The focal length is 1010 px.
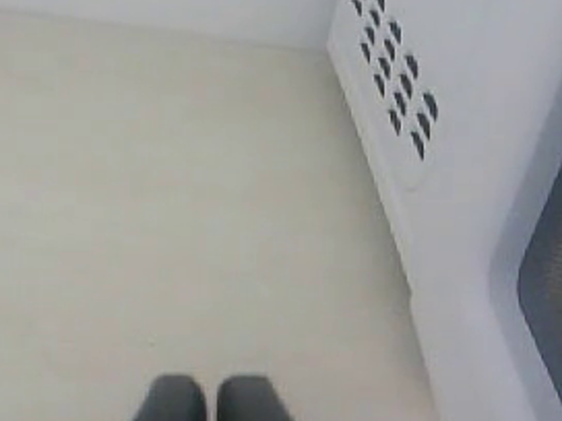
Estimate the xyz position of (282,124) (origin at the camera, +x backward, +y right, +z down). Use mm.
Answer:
(-598, 0, -50)

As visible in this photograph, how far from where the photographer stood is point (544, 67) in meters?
0.363

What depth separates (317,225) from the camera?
51.2cm

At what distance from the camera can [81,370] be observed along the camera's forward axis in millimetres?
391

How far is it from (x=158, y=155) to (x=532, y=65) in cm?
23.1

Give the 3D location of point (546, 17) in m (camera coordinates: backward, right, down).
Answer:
(-0.362, 0.092, -0.067)

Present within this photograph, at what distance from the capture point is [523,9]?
0.378 meters

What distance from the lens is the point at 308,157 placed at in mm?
570

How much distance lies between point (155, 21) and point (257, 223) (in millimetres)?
224

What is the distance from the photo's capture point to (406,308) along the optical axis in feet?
1.533

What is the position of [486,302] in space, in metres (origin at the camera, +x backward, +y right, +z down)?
(-0.385, 0.076, 0.034)

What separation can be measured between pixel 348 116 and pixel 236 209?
142mm

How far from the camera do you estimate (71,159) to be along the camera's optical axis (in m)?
0.520

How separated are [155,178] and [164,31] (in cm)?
18.8

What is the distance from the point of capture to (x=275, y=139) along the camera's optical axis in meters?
0.582

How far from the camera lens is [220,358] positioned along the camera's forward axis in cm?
41.4

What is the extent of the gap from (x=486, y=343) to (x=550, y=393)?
0.040 meters
